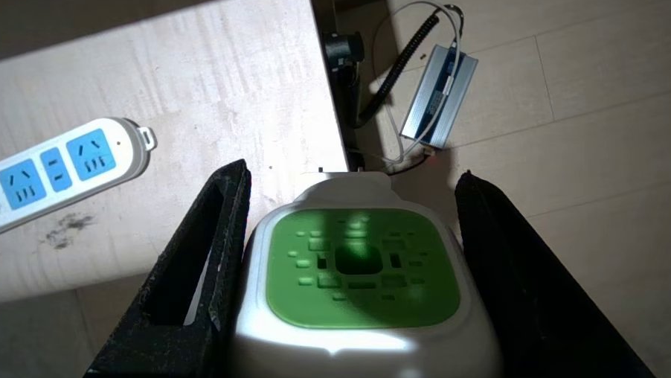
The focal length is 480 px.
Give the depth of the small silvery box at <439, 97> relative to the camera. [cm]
117.6 cm
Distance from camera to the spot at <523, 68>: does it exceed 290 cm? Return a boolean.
false
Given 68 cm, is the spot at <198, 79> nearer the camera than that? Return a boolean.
true
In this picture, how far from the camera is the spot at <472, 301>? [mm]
81 mm
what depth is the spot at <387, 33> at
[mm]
1190 mm
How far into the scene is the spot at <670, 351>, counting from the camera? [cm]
117.1 cm
